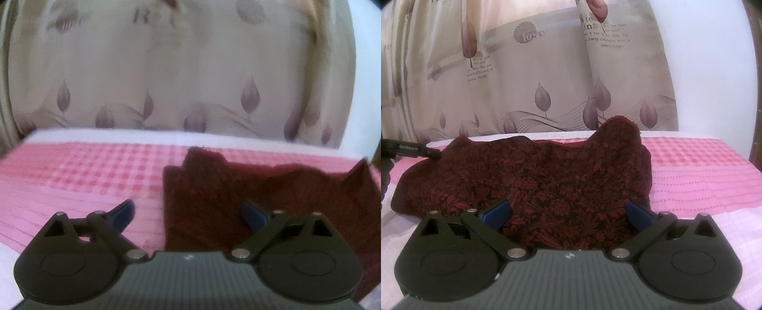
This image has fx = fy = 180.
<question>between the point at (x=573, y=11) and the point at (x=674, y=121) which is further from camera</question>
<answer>The point at (x=674, y=121).</answer>
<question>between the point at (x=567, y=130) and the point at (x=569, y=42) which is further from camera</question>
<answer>The point at (x=567, y=130).</answer>
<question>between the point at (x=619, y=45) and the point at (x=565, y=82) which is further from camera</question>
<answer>The point at (x=565, y=82).</answer>
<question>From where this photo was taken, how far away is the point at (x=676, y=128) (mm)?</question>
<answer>479 mm.</answer>
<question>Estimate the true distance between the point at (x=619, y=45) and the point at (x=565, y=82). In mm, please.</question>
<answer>194 mm.</answer>
